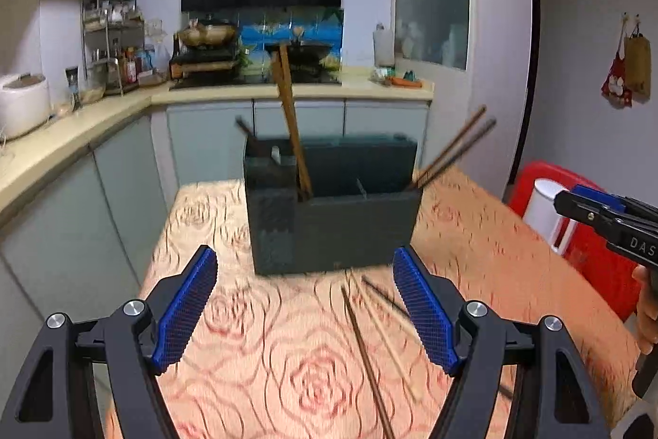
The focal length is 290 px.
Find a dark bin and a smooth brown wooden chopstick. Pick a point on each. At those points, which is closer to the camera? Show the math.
Dark bin: pixel (360, 215), depth ≈ 33.3 cm
Smooth brown wooden chopstick: pixel (381, 404), depth ≈ 20.1 cm
Depths: 20.1 < 33.3
Closer: smooth brown wooden chopstick
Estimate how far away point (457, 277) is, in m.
0.350
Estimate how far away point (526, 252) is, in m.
0.377
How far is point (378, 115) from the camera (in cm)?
118.3
